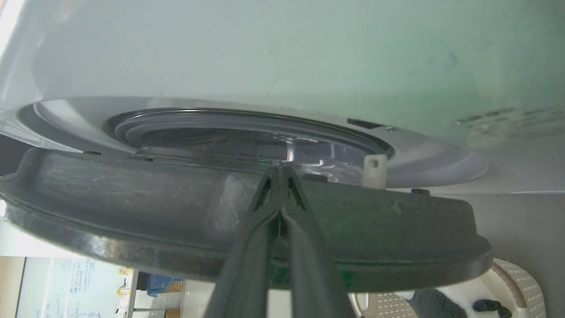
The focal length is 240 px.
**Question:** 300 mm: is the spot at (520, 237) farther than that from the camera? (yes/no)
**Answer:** yes

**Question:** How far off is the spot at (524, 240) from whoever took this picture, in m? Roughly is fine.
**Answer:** 0.42 m

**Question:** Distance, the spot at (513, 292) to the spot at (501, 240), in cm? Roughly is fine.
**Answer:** 17 cm

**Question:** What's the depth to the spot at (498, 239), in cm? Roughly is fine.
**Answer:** 45 cm

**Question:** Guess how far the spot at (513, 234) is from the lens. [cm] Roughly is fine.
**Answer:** 44 cm

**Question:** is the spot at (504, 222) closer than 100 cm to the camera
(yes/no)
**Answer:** yes

